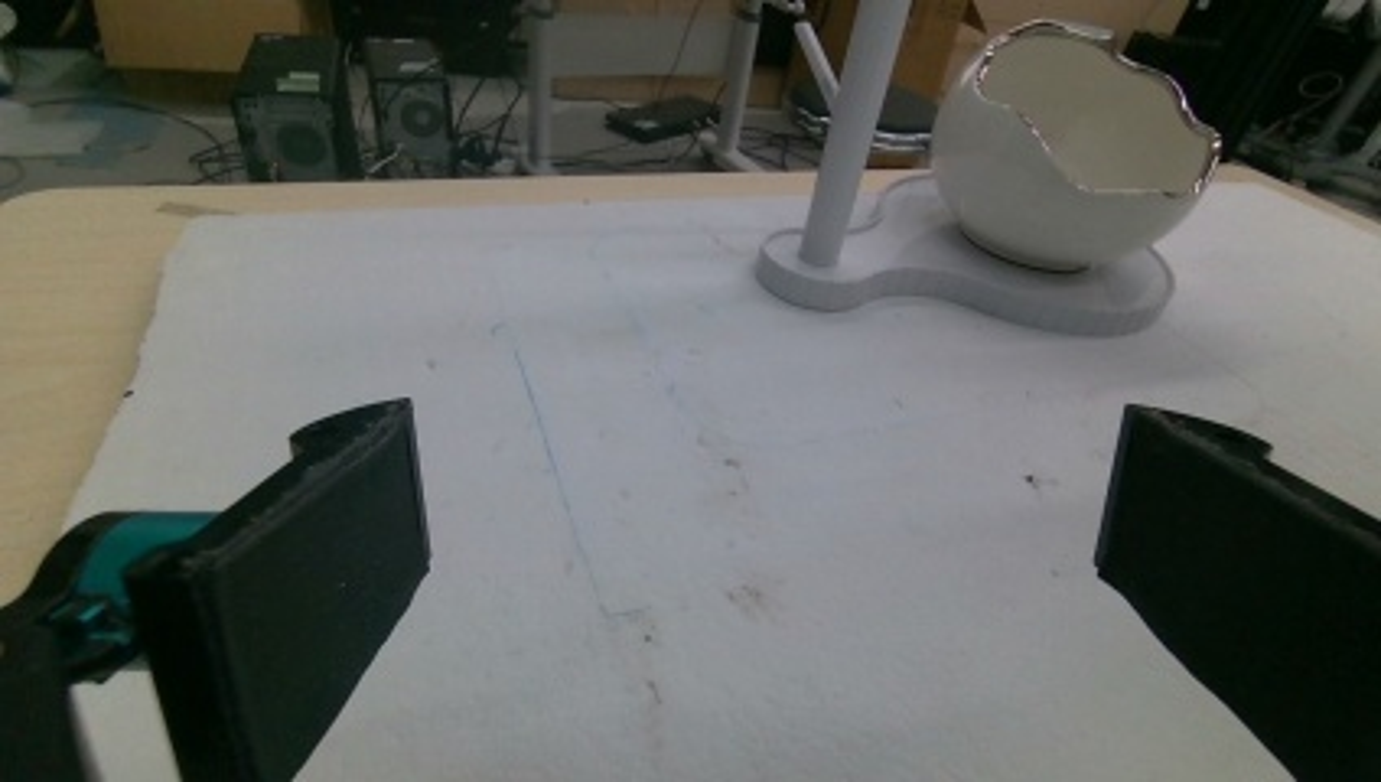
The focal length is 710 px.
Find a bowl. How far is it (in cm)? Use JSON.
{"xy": [1076, 151], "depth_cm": 41.1}
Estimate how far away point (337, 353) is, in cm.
27.1
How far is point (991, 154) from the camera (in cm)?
34.1
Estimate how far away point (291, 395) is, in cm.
24.9
